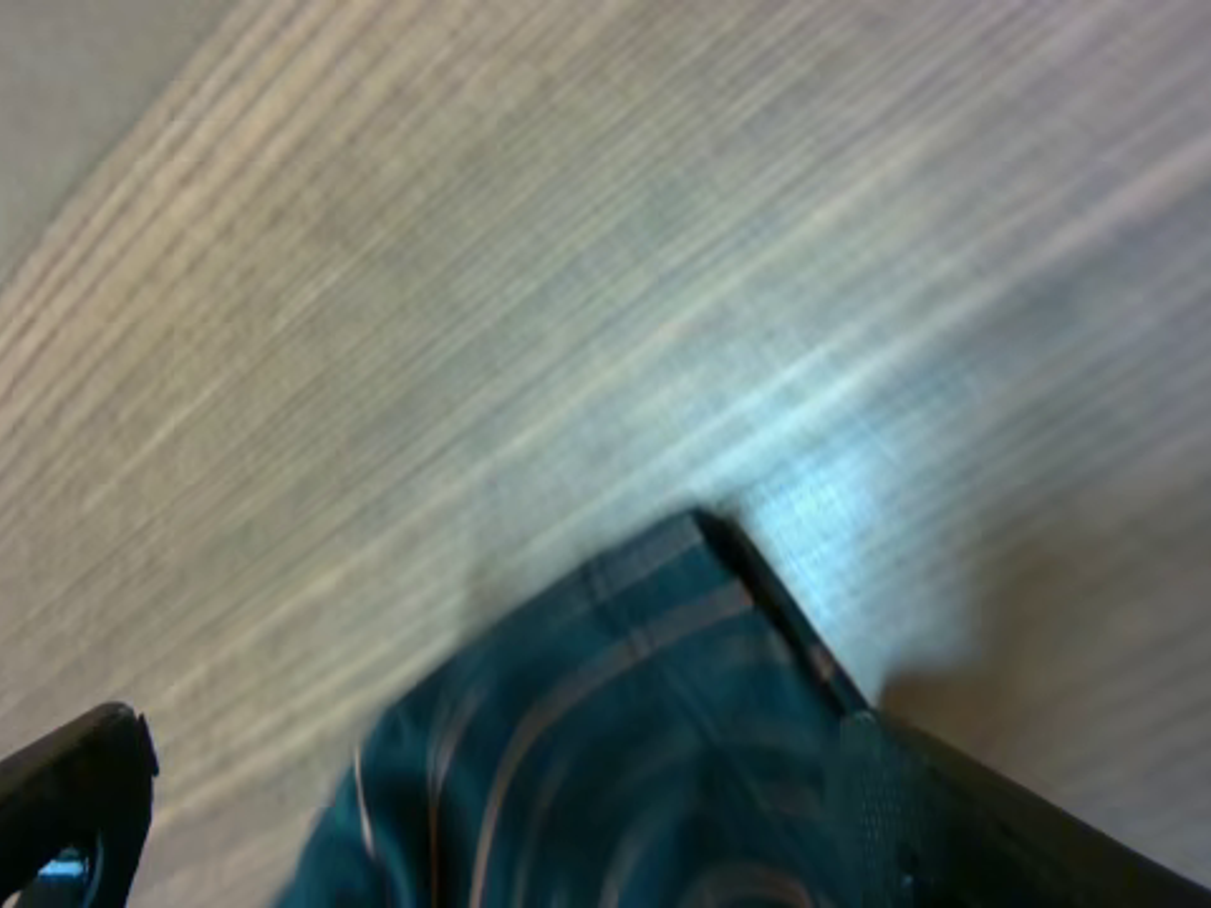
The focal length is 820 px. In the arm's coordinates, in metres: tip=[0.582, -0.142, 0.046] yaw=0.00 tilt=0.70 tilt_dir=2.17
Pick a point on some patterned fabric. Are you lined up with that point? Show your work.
Patterned fabric: pixel (589, 770)
Where the gripper would land if lowered vertically: (615, 690)
Gap right in the picture ≈ -0.005 m
Gap up in the picture ≈ -0.013 m
Picture right, in the arm's axes = (cos(yaw), sin(yaw)) = (cos(0.00), sin(0.00)) = (1.000, 0.000)
Picture up, in the arm's axes = (-sin(yaw), cos(yaw)) = (0.000, 1.000)
Move = gap right × picture right + gap up × picture up = -0.005 × (1.000, 0.000) + (-0.013) × (0.000, 1.000) = (-0.005, -0.013) m
New position = tip + move = (0.582, -0.142) + (-0.005, -0.013) = (0.577, -0.155) m
Distance to move = √((-0.005)² + (-0.013)²) = 0.014 m
Lined up (within 0.02 m)? 0.014 < 0.02, so yes
